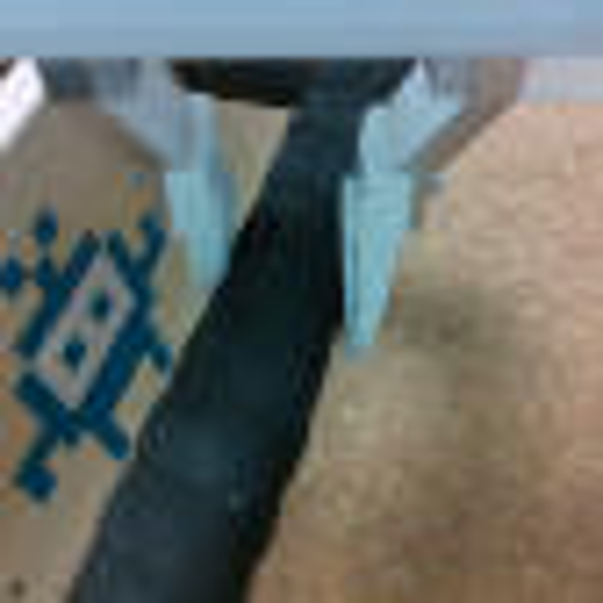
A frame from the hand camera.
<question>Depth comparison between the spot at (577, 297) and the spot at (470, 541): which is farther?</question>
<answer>the spot at (577, 297)</answer>
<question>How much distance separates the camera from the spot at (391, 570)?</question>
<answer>28.5 centimeters</answer>
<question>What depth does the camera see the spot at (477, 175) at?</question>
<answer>38.9 centimeters</answer>
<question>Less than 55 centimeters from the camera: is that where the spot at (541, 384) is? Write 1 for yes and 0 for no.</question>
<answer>1</answer>
